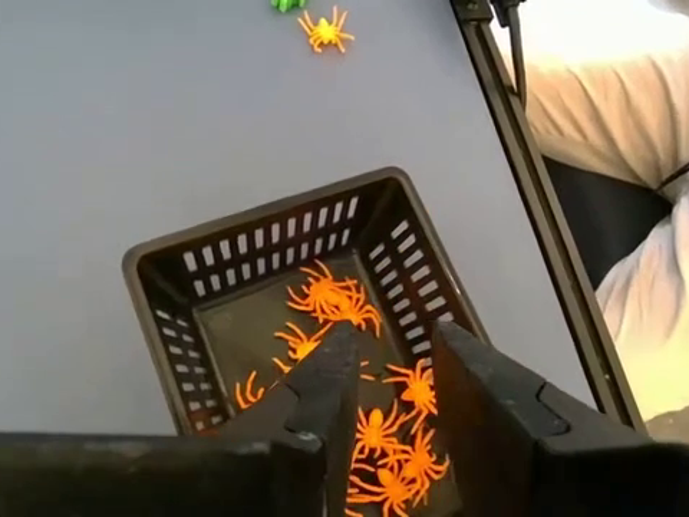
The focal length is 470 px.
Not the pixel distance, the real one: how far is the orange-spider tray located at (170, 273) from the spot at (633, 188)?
29.2 inches
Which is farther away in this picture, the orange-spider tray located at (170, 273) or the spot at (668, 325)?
The spot at (668, 325)
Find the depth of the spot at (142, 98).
9.2 inches
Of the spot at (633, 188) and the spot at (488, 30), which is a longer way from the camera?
The spot at (633, 188)
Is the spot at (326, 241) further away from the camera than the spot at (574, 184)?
No
